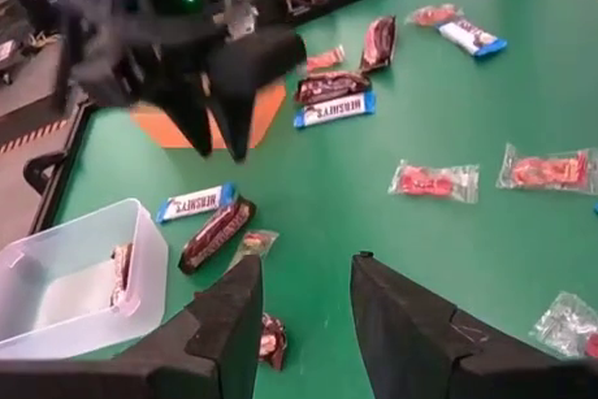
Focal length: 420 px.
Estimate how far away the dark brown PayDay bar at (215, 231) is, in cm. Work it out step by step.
True size: about 9.3 cm
Endpoints: (179, 265), (249, 201)
Size in the image = sqrt((249 - 179)^2 + (265 - 201)^2) = 95 px
Depth = focal length * true size / size in the image = 420 * 9.3 / 95 = 41.1 cm
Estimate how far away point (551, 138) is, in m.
0.363
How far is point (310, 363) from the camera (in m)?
0.322
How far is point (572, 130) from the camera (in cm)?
35.9
